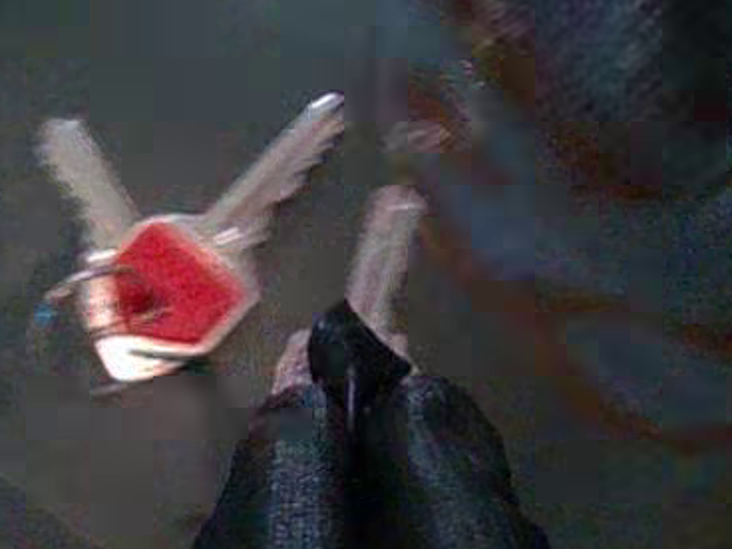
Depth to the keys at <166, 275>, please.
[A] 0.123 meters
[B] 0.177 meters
[A]

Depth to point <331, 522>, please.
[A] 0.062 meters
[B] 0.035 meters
[A]

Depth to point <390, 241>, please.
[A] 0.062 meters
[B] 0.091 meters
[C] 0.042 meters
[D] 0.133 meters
[D]

